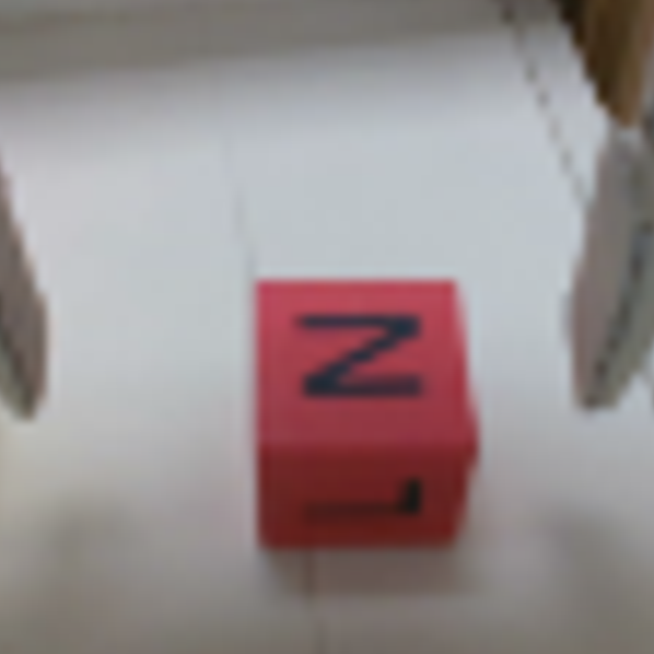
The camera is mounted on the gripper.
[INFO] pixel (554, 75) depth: 28.9 centimeters
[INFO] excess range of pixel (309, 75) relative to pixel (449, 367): 8.8 centimeters
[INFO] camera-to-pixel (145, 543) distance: 21.7 centimeters
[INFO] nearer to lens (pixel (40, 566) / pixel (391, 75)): pixel (40, 566)
